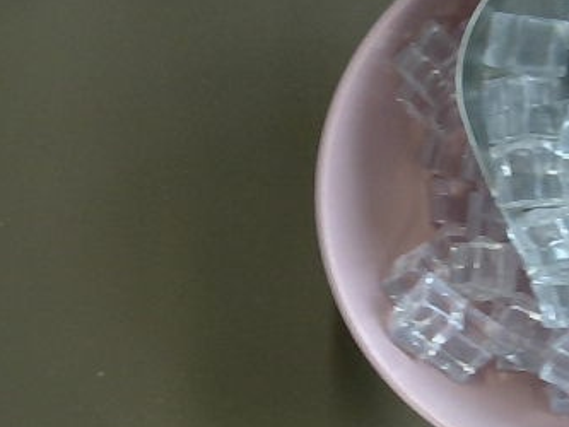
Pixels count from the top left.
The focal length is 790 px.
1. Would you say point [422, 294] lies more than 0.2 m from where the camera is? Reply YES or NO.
YES.
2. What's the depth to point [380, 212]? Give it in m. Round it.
Somewhere near 0.33 m.
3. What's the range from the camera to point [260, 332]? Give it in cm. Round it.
Estimated at 39 cm.
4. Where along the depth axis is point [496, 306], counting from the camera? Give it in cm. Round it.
Point [496, 306] sits about 32 cm away.
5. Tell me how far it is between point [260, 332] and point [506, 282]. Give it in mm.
~131 mm
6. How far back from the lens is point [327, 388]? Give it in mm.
Roughly 383 mm.
